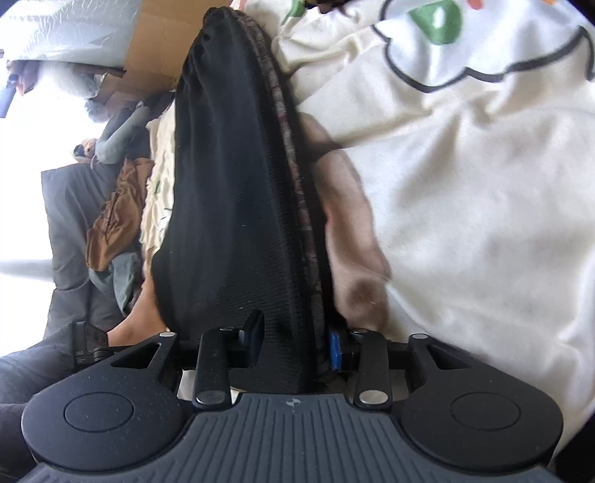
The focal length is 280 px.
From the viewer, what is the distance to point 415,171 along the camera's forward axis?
0.104 metres

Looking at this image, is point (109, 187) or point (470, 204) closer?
point (470, 204)

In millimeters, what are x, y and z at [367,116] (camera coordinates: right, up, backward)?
(39, 73, -133)

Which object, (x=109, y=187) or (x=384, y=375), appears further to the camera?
(x=109, y=187)

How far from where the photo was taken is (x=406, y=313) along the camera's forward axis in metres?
0.110

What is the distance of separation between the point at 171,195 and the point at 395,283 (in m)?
0.486

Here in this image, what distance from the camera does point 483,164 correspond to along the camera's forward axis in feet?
0.268

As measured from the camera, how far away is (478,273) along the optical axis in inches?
3.35

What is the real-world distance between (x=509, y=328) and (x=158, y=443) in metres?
0.108

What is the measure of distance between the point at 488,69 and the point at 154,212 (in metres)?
0.705

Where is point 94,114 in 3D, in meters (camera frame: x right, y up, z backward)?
(-0.789, 0.541, -0.772)

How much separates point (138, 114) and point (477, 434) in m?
1.042

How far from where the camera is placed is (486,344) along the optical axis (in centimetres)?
8.0

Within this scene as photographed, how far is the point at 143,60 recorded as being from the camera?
0.617 meters

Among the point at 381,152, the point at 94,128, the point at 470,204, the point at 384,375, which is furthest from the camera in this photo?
the point at 94,128

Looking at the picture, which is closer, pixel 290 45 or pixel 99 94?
pixel 290 45

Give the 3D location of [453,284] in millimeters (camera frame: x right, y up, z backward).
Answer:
(61, -12, -94)

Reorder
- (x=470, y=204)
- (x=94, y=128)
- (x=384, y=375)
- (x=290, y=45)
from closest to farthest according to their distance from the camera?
(x=384, y=375) → (x=470, y=204) → (x=290, y=45) → (x=94, y=128)

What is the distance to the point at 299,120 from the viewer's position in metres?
0.173

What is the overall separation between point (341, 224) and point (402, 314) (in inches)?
2.09

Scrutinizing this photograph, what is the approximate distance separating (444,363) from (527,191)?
0.065m

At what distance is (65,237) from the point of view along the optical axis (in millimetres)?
792

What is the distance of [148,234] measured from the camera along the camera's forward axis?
0.666 meters
